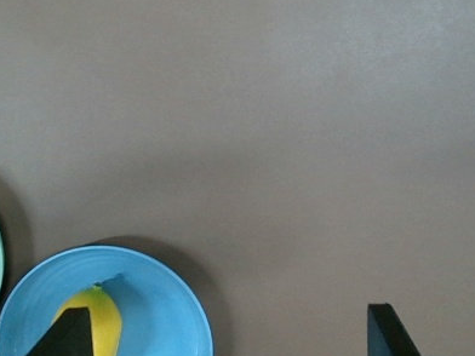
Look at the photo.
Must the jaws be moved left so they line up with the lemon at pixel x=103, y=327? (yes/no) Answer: yes
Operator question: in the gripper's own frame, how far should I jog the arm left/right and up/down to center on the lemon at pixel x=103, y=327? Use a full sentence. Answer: To line the gripper up with the lemon at pixel x=103, y=327 in its own frame, it should move 0.123 m left and 0.126 m down.
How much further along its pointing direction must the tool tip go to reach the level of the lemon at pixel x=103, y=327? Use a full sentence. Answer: In the pointing direction, the distance still to close between the jaws and the lemon at pixel x=103, y=327 is 0.223 m.
